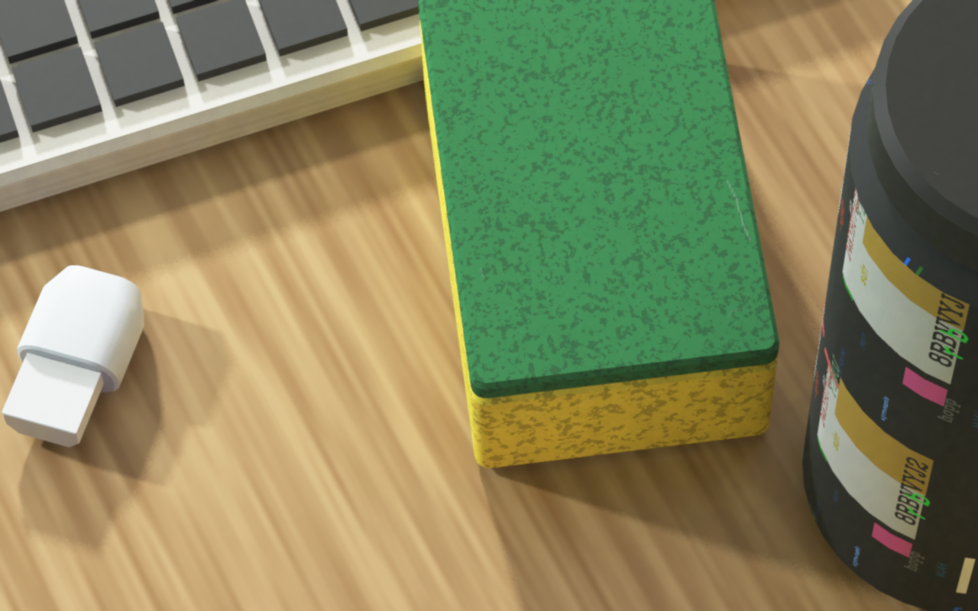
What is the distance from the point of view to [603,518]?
67.5 centimetres

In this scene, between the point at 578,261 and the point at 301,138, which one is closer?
the point at 578,261

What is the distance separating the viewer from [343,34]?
716 millimetres

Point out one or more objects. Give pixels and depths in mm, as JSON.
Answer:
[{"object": "plug", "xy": [73, 353], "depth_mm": 680}]

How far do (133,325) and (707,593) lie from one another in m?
0.135

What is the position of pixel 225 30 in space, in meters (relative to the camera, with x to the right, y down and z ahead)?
(-0.059, -0.061, 0.714)

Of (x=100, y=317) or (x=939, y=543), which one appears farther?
(x=100, y=317)

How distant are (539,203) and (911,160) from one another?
0.143 meters

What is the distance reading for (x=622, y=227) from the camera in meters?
0.662

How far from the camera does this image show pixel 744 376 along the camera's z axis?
65.6 cm

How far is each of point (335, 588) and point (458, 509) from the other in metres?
0.031

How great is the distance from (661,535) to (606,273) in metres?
0.058

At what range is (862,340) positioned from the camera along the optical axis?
1.921ft

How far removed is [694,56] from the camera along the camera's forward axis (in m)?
0.682

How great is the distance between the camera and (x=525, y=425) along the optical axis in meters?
0.663

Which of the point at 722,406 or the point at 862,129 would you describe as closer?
the point at 862,129

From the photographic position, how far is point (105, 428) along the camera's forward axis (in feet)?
2.255

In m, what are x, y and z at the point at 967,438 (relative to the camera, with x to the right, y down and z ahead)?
(0.087, 0.024, 0.587)
